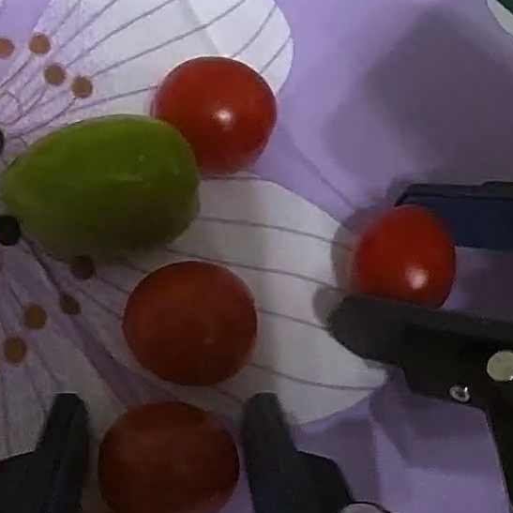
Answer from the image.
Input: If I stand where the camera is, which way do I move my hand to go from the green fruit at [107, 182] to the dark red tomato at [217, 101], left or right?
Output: Right.
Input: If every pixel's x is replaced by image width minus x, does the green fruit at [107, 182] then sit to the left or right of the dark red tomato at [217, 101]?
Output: Right.
